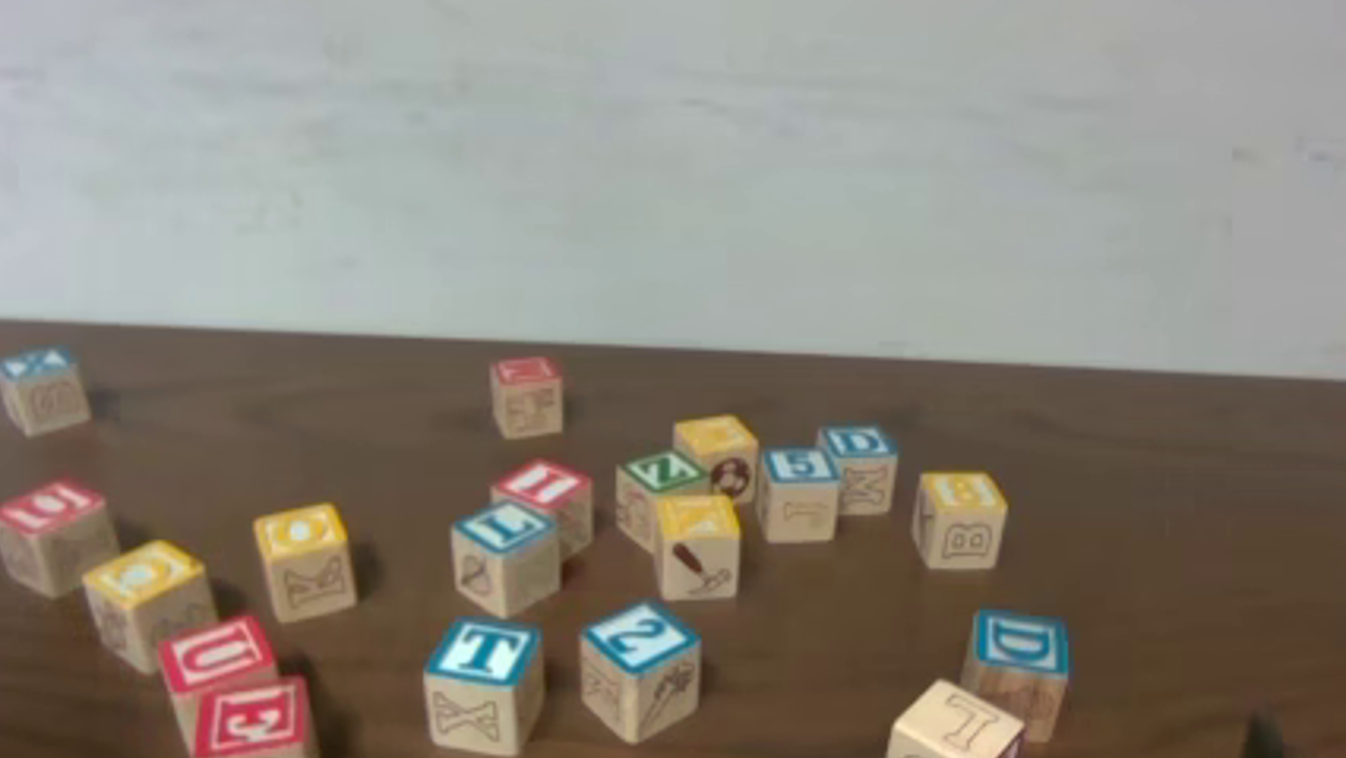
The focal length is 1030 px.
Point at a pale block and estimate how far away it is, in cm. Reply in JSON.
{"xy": [485, 674], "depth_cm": 31.8}
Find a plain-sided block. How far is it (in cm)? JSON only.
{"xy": [55, 529], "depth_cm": 37.7}
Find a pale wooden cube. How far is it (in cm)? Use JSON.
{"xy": [955, 740], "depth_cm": 30.5}
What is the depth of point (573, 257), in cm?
59.6
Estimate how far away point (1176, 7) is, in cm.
53.7
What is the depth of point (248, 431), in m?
0.509
